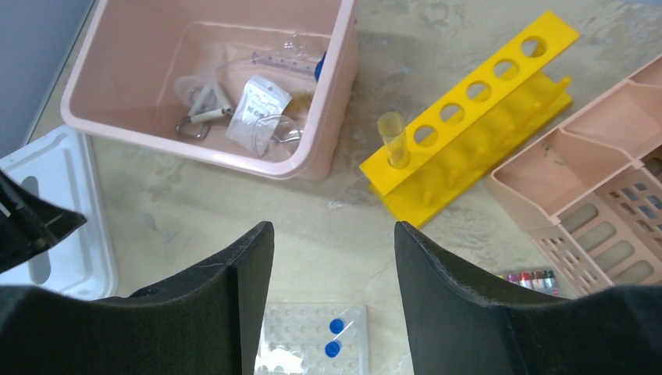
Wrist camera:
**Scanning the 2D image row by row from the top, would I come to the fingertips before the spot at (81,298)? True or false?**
true

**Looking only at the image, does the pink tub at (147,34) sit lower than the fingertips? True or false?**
false

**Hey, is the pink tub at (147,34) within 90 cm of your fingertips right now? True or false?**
true

